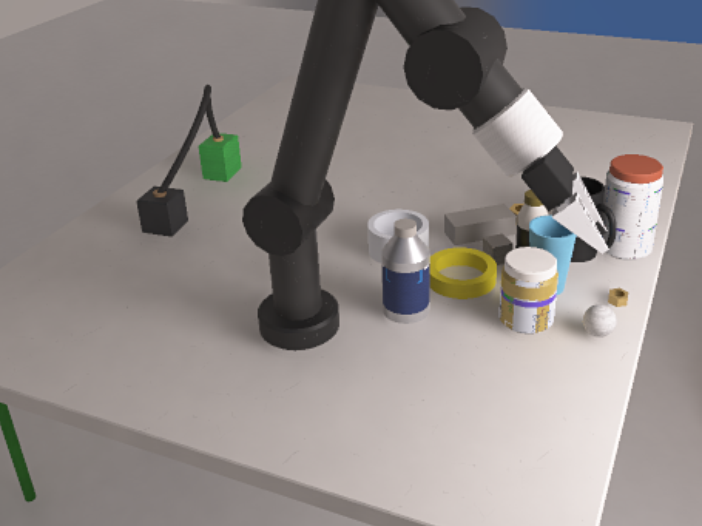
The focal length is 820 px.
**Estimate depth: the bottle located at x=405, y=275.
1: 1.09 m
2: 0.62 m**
1

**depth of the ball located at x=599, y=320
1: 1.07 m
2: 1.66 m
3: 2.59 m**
1

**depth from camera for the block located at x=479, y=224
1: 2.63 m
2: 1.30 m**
2

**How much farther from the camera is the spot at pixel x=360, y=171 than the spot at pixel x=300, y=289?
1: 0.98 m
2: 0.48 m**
2

